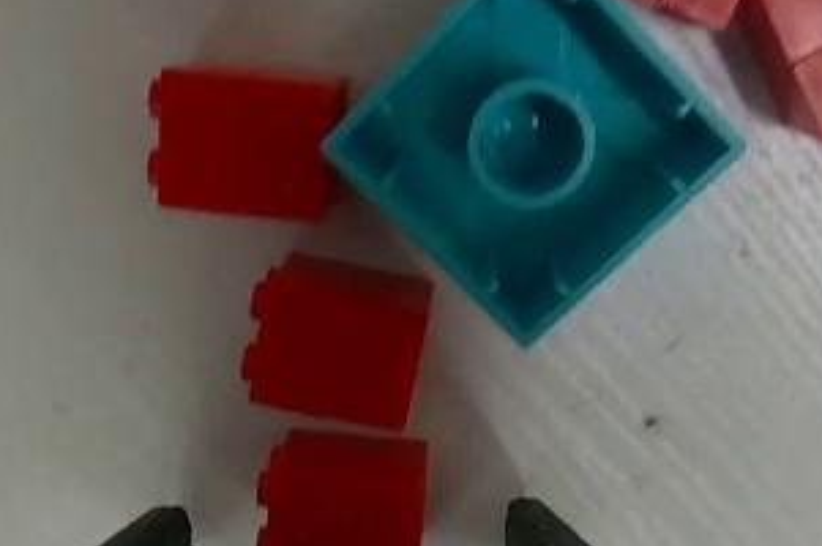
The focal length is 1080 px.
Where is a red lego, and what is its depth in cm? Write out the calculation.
Location: (244, 132)
Opposite edges: (238, 215), (252, 71)
Apparent size = sqrt((252 - 238)^2 + (215 - 71)^2) = 145 px
Real size: about 1.6 cm
Depth = focal length * real size / apparent size = 1080 * 1.6 / 145 = 11.9 cm
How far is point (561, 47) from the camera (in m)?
0.11
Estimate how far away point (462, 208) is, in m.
0.12
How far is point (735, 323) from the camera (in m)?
0.14
